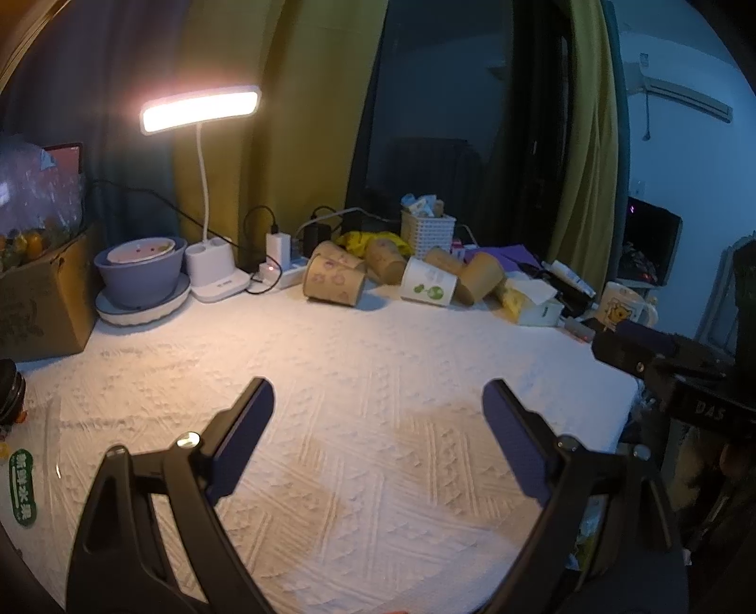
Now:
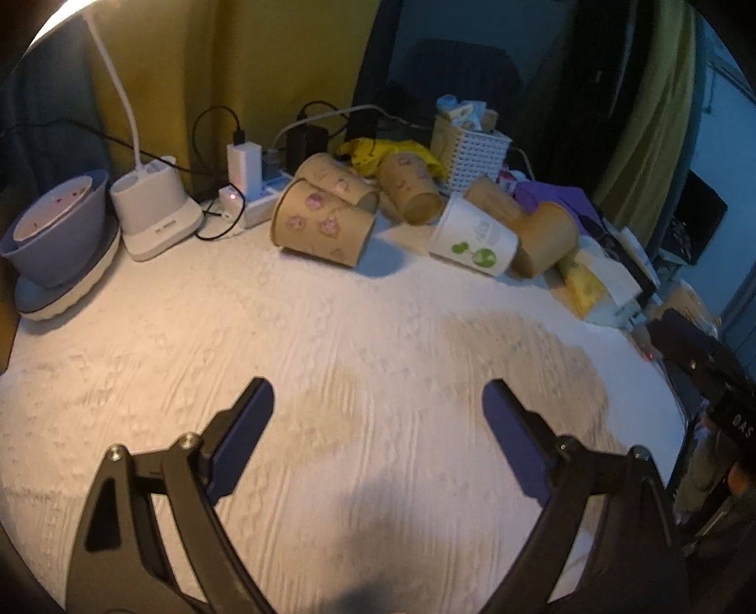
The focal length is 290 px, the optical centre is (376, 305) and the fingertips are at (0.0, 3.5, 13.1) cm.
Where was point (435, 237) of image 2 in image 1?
[402, 284]
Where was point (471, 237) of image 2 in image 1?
[425, 280]
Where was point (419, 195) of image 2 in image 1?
[392, 263]
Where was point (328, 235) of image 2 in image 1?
[338, 284]
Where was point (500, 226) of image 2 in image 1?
[444, 272]
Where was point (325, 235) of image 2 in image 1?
[336, 284]
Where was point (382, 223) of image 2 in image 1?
[370, 284]
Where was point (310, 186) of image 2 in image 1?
[324, 258]
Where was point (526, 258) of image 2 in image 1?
[465, 290]
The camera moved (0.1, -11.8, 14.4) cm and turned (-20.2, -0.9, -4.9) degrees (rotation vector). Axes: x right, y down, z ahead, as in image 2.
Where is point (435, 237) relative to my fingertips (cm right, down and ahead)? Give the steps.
Same point in image 1: (402, 284)
Lens distortion: small
Corrected for the turn = (402, 284) rotated by (20.2, 0.9, 4.9) degrees = (416, 177)
Disparity in y = 177 − 237 = -60 px
Pixels from centre = 177 − 305 = -128 px
Depth = (focal length × move down − pixels from centre × move ahead) ÷ disparity = (290 × (-11.8) − (-128) × 14.4) ÷ (-60) = (-3422 − (-1843.2)) ÷ (-60) = -1578.8 ÷ (-60) = 26.3 cm
Right of the camera ≈ 5.5 cm
Down from the camera ≈ -6.4 cm
From the fingertips = (right, down, depth) − fingertips = (5.5, -6.4, 26.3) − (0.0, 3.5, 13.1) = (5.5, -9.9, 13.2) cm
If I closed now, would that point be between the fingertips? no
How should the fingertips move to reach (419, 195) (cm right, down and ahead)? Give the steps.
Same point in image 1: (392, 263)
Lens distortion: too large to triangulate
Depth by eye ≈ 30.6 cm
Right of the camera ≈ 4.9 cm
Down from the camera ≈ -12.4 cm
From the fingertips = (right, down, depth) − fingertips = (4.9, -12.4, 30.6) − (0.0, 3.5, 13.1) = (4.9, -15.9, 17.5) cm
If I closed now, would that point be between the fingertips? no
